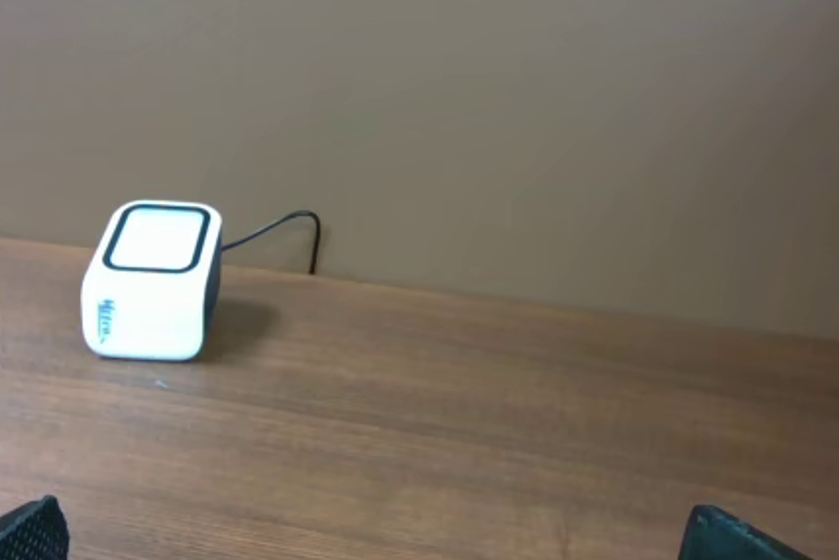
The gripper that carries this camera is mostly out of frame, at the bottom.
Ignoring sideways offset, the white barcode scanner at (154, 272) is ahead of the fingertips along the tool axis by 36.6 centimetres.
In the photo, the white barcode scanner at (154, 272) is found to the left of the gripper.
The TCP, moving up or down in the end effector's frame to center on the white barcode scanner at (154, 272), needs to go 10.6 centimetres down.
